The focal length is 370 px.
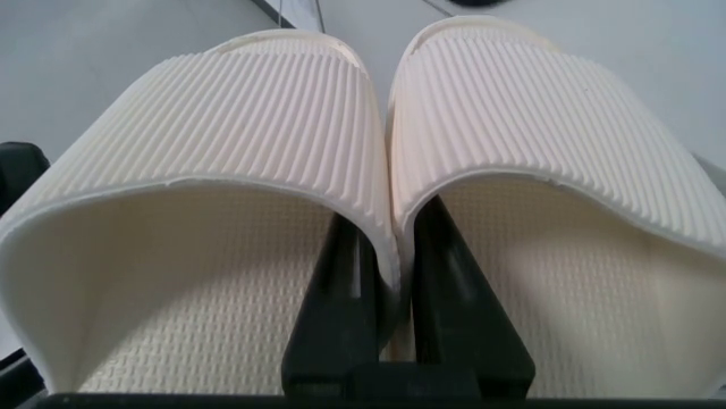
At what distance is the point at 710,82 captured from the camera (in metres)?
0.252

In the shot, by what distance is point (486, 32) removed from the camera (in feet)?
0.559

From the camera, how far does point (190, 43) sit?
1.589 m

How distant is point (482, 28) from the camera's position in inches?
6.81

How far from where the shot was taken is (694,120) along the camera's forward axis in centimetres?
24.0
